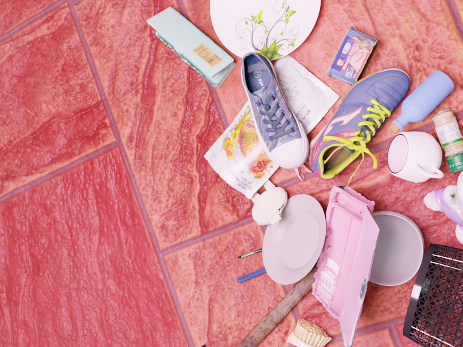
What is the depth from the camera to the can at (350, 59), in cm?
86.5
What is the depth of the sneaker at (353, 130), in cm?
84.0
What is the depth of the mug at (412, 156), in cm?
80.7
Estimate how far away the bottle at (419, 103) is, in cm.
81.8
